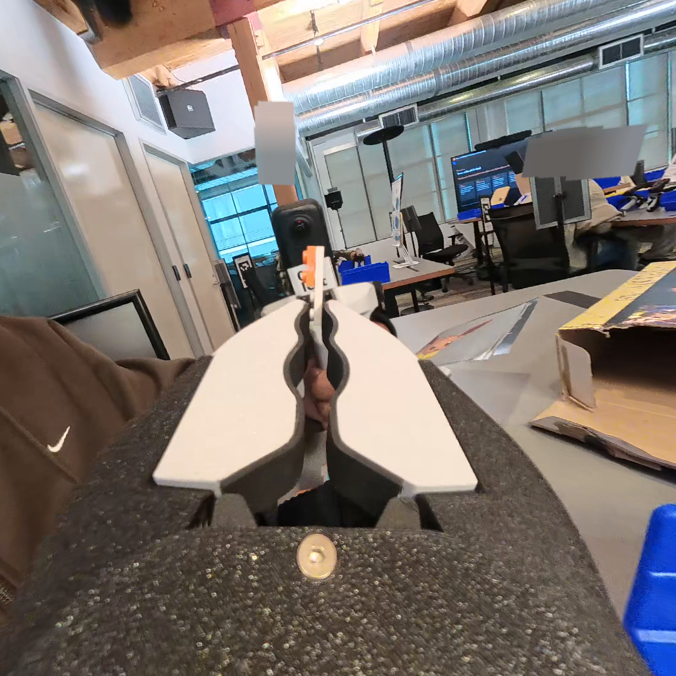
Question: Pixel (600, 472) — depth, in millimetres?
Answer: 276 mm

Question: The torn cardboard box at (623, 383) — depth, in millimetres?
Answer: 371 mm

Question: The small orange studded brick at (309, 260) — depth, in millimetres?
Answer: 155 mm

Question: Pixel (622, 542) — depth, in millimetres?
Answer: 224 mm

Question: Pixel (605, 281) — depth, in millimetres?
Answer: 718 mm

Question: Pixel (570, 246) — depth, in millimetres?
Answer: 2084 mm

